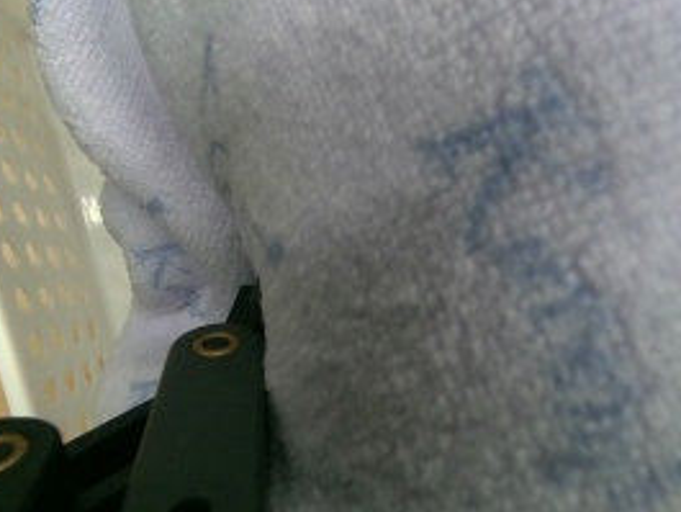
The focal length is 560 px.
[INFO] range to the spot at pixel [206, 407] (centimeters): 6.9
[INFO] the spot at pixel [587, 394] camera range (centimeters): 5.0
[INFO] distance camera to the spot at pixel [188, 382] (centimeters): 7.5
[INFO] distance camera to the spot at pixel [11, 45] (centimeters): 22.3
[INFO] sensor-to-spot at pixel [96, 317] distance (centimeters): 23.4
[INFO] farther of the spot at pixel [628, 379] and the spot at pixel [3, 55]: spot at pixel [3, 55]
